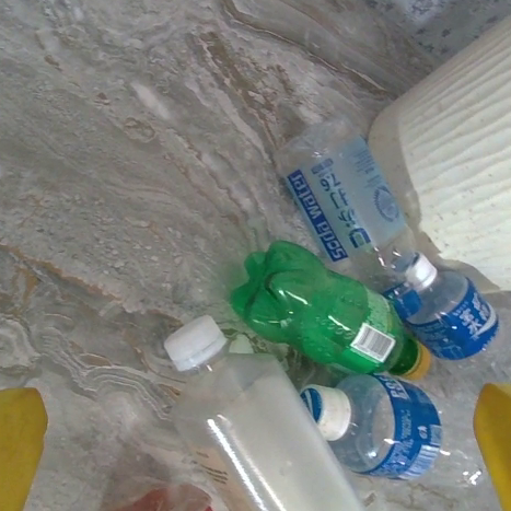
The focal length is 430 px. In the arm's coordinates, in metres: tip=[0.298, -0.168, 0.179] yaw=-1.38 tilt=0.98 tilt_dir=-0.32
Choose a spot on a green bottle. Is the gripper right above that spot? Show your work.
Green bottle: at (298, 303)
Spot straight below the gripper: (72, 409)
Gap right in the picture: about 0.104 m
Gap up in the picture: about 0.058 m
Picture right, in the arm's axes = (cos(yaw), sin(yaw)) = (cos(-1.38), sin(-1.38)) = (0.190, -0.982)
Picture up, in the arm's axes = (-sin(yaw), cos(yaw)) = (0.982, 0.190)
Move = gap right * picture right + gap up * picture up = 0.104 * (0.190, -0.982) + 0.058 * (0.982, 0.190) = (0.077, -0.091) m
Target = tip + move = (0.298, -0.168) + (0.077, -0.091) = (0.375, -0.259) m
Distance to move = sqrt(0.077^2 + (-0.091)^2) = 0.119 m
Lined up (within 0.02 m)? 0.119 >= 0.02, so no
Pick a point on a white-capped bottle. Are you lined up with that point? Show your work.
White-capped bottle: at (244, 424)
Spot straight below the gripper: (72, 409)
Gap right in the picture: about 0.067 m
Gap up in the picture: about -0.007 m
Picture right, in the arm's axes = (cos(yaw), sin(yaw)) = (cos(-1.38), sin(-1.38)) = (0.190, -0.982)
Picture up, in the arm's axes = (-sin(yaw), cos(yaw)) = (0.982, 0.190)
Move = gap right * picture right + gap up * picture up = 0.067 * (0.190, -0.982) + (-0.007) * (0.982, 0.190) = (0.006, -0.067) m
Target = tip + move = (0.298, -0.168) + (0.006, -0.067) = (0.304, -0.235) m
Distance to move = sqrt(0.006^2 + (-0.067)^2) = 0.067 m
Lined up (within 0.02 m)? 0.067 >= 0.02, so no
